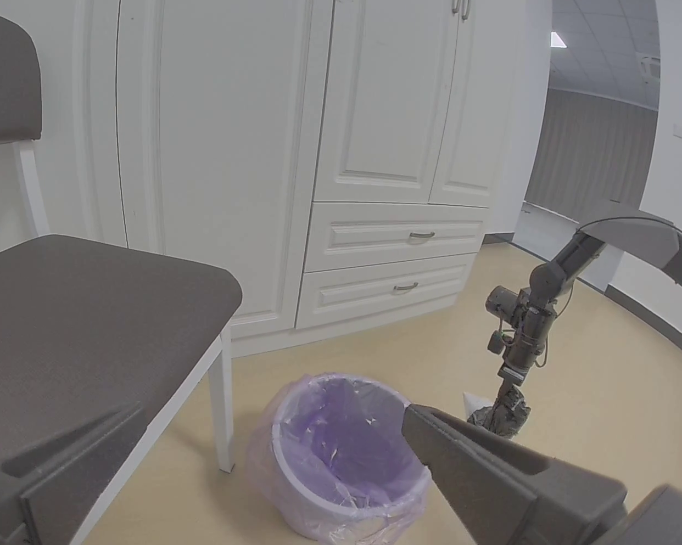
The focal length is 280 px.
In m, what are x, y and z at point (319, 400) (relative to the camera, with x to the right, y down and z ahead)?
(-0.029, 0.208, 0.441)

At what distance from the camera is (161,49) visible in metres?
0.328

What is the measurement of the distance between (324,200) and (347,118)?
0.626 ft

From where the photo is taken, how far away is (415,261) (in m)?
0.938

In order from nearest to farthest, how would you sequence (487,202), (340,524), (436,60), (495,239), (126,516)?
(340,524), (126,516), (436,60), (487,202), (495,239)

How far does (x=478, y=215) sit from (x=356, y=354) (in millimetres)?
670

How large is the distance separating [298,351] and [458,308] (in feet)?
2.574

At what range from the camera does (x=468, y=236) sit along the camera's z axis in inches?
41.63

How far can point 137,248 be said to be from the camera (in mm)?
455

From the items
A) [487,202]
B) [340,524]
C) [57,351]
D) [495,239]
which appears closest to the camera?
[57,351]

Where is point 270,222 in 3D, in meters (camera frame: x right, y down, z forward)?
(-0.150, -0.109, 0.597)

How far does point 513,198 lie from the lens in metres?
2.206

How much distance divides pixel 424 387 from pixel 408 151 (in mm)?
648

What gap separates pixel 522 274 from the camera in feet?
6.091

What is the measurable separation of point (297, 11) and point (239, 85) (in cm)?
19.3

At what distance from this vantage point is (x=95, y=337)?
16.1 centimetres

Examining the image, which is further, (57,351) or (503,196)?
(503,196)

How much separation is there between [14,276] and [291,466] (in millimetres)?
405

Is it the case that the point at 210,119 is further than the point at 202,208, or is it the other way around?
the point at 202,208

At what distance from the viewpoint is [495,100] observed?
823 millimetres

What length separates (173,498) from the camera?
0.373 m

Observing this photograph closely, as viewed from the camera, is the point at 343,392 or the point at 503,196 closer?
the point at 343,392

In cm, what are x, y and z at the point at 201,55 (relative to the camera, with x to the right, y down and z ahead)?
(-21.8, -37.7, 37.1)
